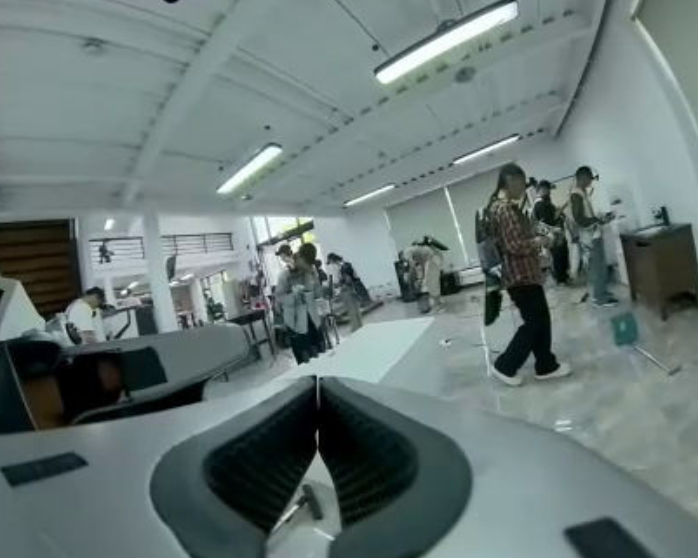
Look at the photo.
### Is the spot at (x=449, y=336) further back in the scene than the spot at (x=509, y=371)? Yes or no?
Yes.

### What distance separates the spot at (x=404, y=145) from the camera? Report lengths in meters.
In camera coordinates, the spot at (x=404, y=145) has a depth of 3.97m.

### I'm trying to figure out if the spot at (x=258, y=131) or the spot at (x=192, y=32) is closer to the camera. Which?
Of the two, the spot at (x=258, y=131) and the spot at (x=192, y=32), the one nearest the camera is the spot at (x=192, y=32).

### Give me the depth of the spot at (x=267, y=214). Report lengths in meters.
Along the camera's viewing axis, the spot at (x=267, y=214) is 4.32m out.

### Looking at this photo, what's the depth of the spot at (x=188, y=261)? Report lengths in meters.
The estimated depth of the spot at (x=188, y=261) from the camera is 3.92m.

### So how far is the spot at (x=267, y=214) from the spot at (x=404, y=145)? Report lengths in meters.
The straight-line distance between the spot at (x=267, y=214) and the spot at (x=404, y=145) is 2.62m.

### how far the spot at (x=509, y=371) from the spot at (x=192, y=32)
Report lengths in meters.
Measured point to point, the spot at (x=509, y=371) and the spot at (x=192, y=32) are 3.36m apart.

